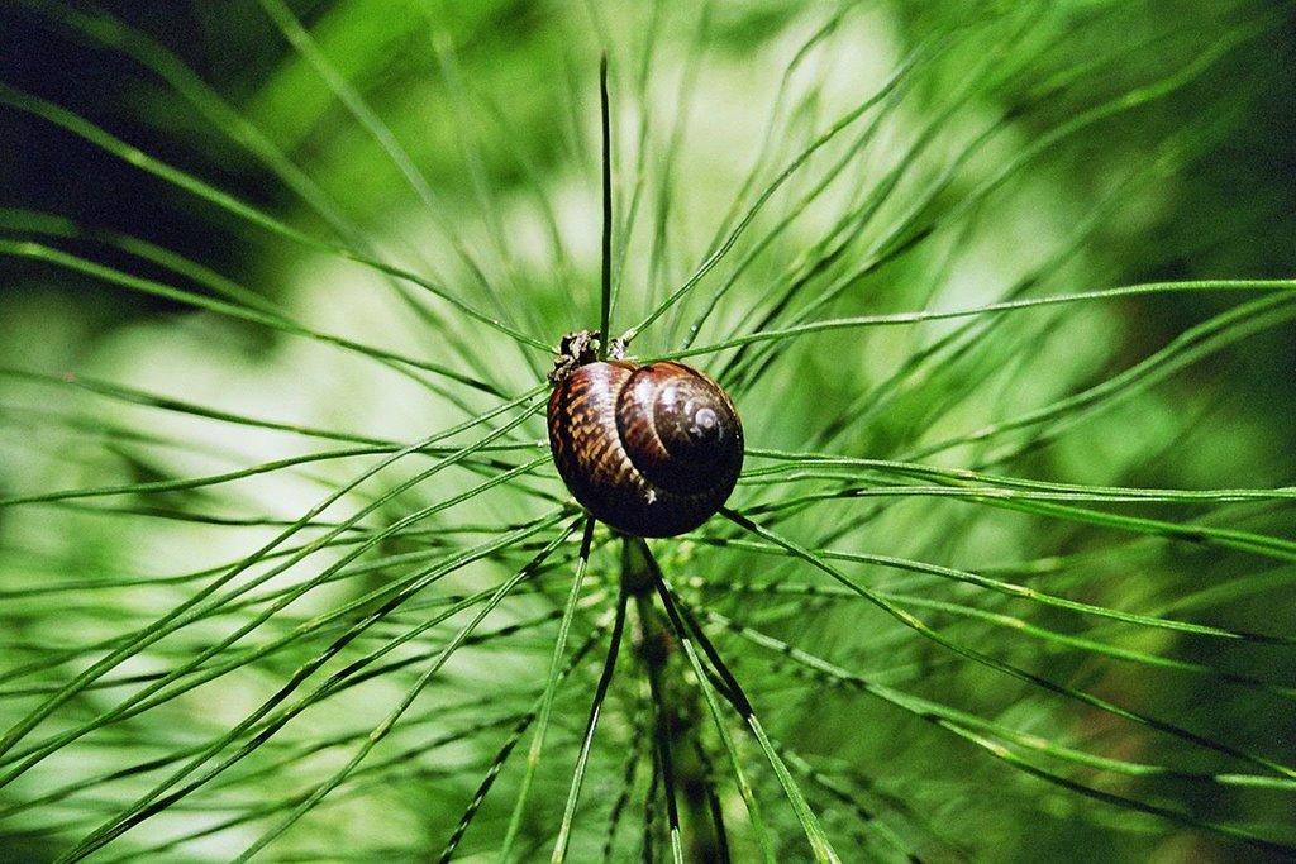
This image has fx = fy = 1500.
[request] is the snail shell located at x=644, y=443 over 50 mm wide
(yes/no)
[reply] No.
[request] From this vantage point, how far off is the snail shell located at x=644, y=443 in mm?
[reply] 151 mm.
